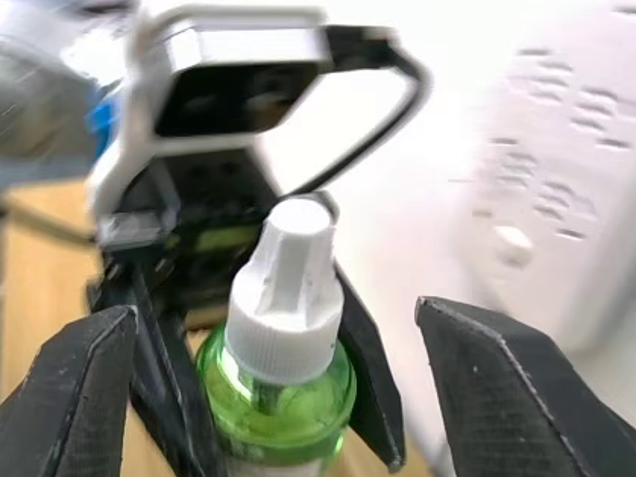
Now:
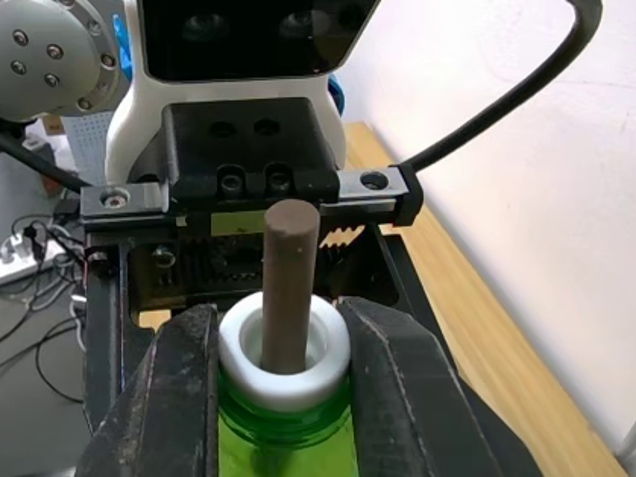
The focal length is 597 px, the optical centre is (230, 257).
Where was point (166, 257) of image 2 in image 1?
moved
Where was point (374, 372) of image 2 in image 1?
on the gripper
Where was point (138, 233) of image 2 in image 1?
moved
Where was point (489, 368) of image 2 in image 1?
hidden
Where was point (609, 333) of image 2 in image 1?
[427, 365]
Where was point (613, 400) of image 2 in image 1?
[429, 421]
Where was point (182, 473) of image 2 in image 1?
on the gripper
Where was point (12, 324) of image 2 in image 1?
out of view
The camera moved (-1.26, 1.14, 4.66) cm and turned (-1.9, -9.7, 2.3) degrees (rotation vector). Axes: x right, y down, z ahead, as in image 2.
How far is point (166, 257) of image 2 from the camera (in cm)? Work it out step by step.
Match in image 1: it moved, so can't triangulate
Depth by eye: about 14.2 cm
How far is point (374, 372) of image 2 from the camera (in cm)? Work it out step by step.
Match in image 1: it moves with the camera, so can't triangulate
Depth by eye: about 7.8 cm
